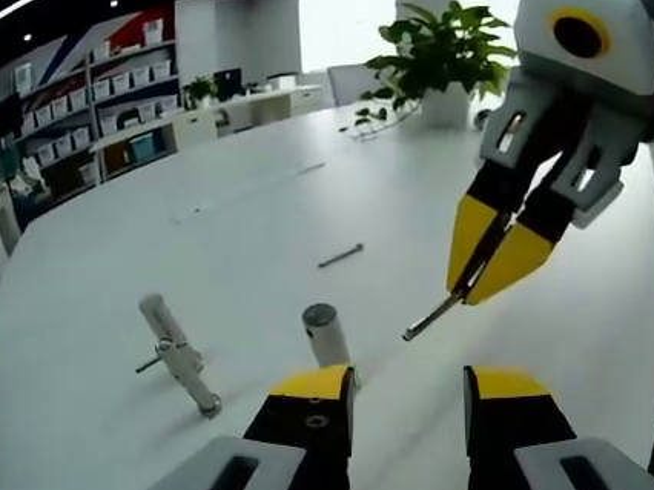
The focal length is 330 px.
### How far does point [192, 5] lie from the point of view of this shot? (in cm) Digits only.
403.8

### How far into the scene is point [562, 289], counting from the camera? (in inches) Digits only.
8.9

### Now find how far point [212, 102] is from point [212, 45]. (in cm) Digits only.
245.8

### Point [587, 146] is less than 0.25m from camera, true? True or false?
True

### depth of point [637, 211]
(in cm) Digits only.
30.2

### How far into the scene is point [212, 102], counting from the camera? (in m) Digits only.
3.062

